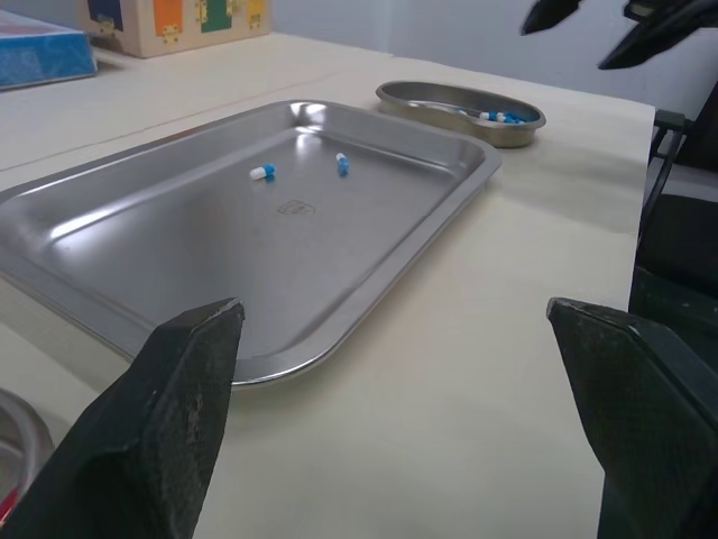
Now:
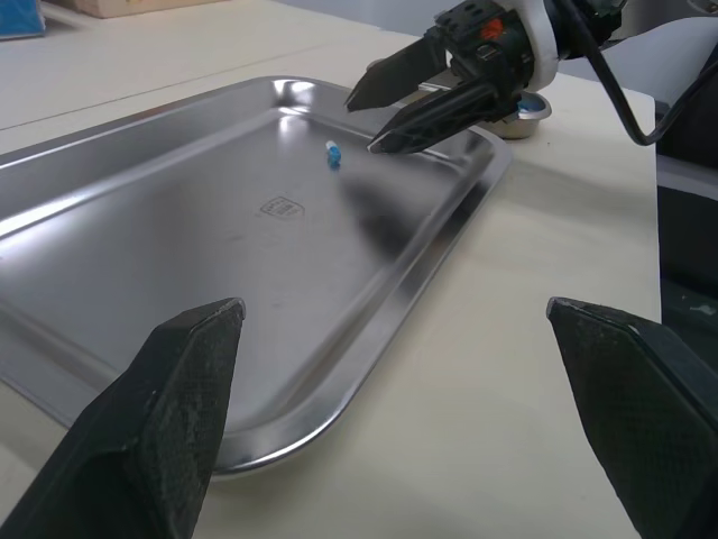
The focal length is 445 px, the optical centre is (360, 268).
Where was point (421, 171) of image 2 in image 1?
[419, 176]
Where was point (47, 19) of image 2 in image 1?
[98, 62]
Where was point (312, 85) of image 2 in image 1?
[324, 107]
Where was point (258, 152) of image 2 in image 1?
[276, 164]
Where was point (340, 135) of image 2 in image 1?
[349, 148]
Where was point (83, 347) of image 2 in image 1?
[133, 311]
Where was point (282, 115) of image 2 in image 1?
[298, 133]
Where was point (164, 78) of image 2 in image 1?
[196, 106]
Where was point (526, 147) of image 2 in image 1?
[523, 154]
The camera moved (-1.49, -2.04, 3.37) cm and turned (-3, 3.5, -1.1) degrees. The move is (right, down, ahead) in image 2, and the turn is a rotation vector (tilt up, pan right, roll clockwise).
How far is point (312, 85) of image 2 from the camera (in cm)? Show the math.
Same point in image 1: (324, 107)
Lens distortion: small
Corrected for the turn = (324, 107) rotated by (3, -3.5, 1.1) degrees = (299, 78)
Disparity in x = 299 − 312 = -13 px
Pixels from centre = 299 − 360 = -61 px
Depth = (focal length × move right − pixels from centre × move ahead) ÷ disparity = (445 × (-1.49) − (-61) × 3.37) ÷ (-13) = (-663.05 − (-205.57)) ÷ (-13) = -457.48 ÷ (-13) = 35.2 cm
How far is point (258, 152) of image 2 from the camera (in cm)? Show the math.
Same point in image 1: (276, 164)
Lens distortion: small
Corrected for the turn = (276, 164) rotated by (3, -3.5, 1.1) degrees = (248, 136)
Disparity in y = 136 − 152 = -16 px
Pixels from centre = 136 − 268 = -132 px
Depth = (focal length × move down − pixels from centre × move ahead) ÷ disparity = (445 × (-2.04) − (-132) × 3.37) ÷ (-16) = (-907.8 − (-444.84)) ÷ (-16) = -462.96 ÷ (-16) = 28.9 cm
